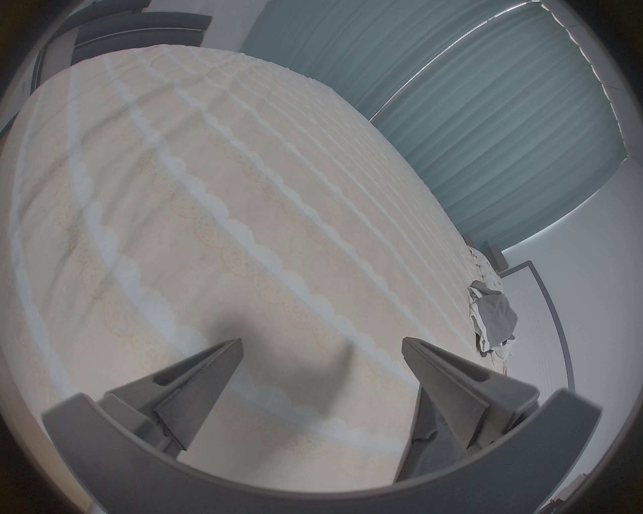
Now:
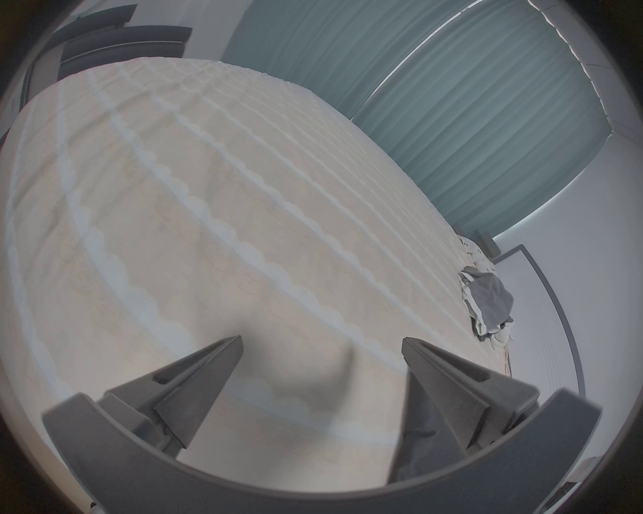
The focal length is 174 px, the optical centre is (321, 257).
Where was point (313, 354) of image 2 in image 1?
[349, 377]
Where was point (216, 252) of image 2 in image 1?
[262, 282]
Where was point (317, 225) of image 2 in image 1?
[351, 247]
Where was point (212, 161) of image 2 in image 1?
[248, 174]
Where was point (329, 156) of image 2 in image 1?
[356, 167]
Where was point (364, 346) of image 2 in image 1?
[388, 366]
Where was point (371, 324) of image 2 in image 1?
[394, 345]
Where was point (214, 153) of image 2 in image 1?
[249, 164]
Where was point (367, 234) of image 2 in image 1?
[392, 254]
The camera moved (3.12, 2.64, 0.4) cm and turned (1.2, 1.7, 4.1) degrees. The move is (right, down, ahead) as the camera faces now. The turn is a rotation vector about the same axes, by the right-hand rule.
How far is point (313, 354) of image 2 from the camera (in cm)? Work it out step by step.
In image 1: (349, 377)
Lens distortion: too large to triangulate
Depth by eye ≈ 11.6 cm
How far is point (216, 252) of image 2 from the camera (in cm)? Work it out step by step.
In image 1: (262, 282)
Lens distortion: too large to triangulate
Depth by eye ≈ 11.3 cm
